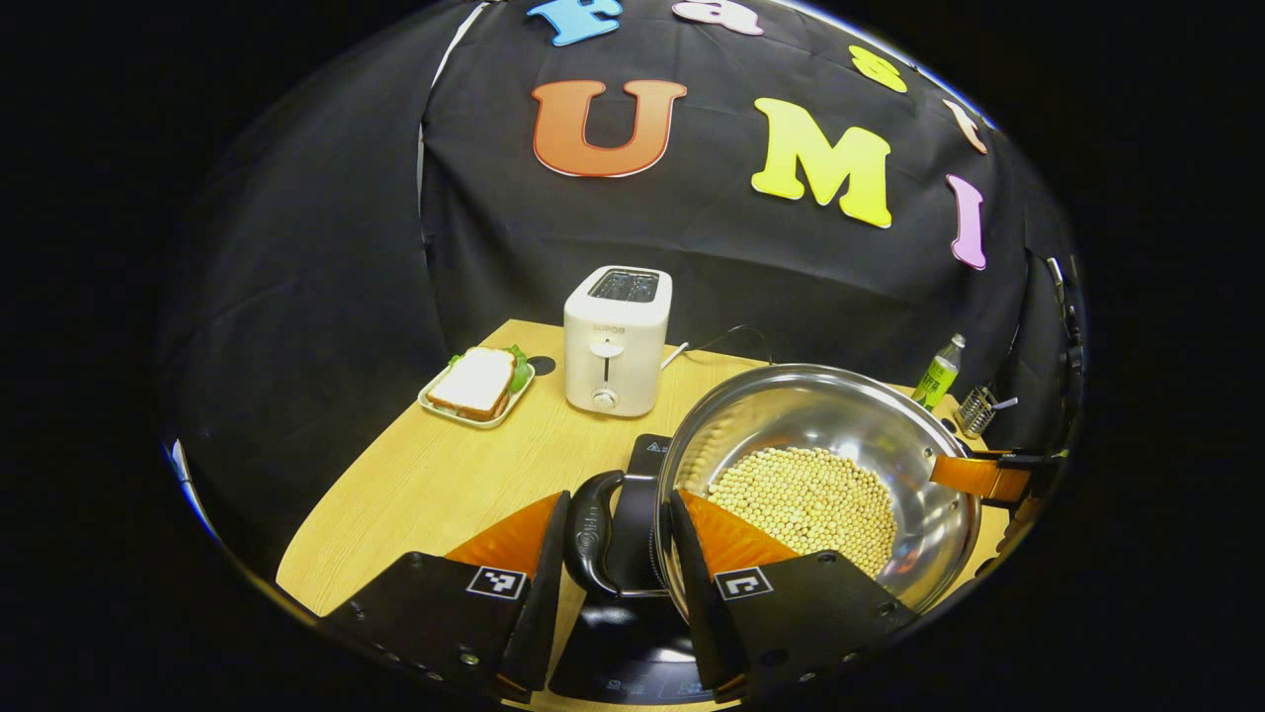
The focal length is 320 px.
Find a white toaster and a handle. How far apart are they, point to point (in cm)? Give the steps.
White toaster: at (621, 300), depth: about 37.2 cm
Handle: at (586, 542), depth: about 10.9 cm
Gap in the image plane: about 16.8 cm
Depth gap = 37.2 - 10.9 = 26.3 cm
Straight-line distance = sqrt(gap in the image plane^2 + depth gap^2) = sqrt(16.8^2 + 26.3^2) = 31.2 cm
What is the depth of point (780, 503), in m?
0.191
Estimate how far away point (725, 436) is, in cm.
21.9
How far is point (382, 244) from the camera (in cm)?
46.6
